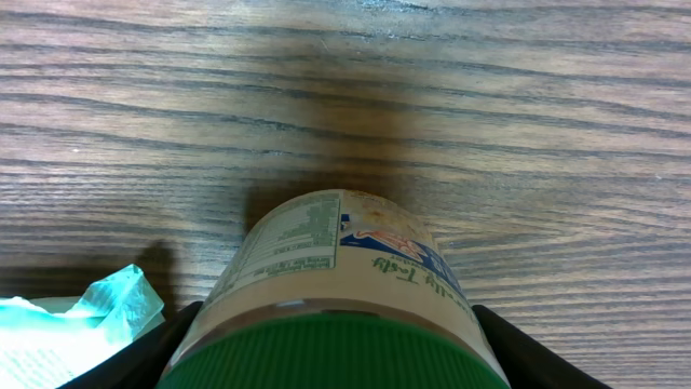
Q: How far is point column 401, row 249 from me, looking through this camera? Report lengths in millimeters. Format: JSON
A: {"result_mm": 85}
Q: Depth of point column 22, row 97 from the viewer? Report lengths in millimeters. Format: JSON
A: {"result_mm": 101}
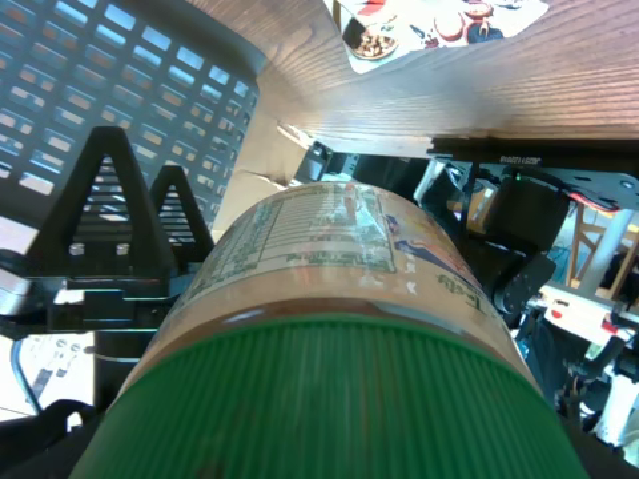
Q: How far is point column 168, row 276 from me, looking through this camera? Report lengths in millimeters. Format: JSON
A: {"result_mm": 208}
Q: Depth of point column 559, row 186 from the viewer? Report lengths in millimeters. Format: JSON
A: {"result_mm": 375}
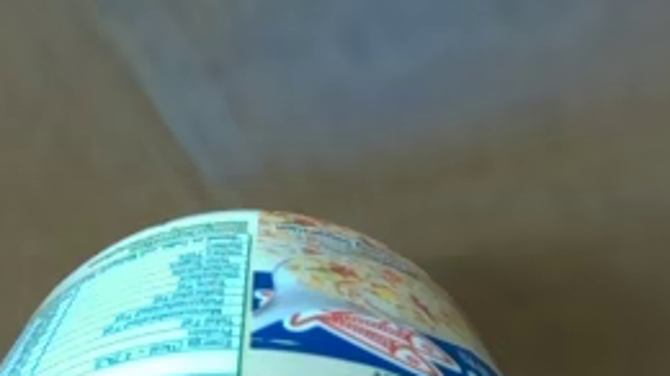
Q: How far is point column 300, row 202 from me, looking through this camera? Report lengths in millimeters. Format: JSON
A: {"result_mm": 182}
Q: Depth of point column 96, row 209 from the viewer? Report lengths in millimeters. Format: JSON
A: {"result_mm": 196}
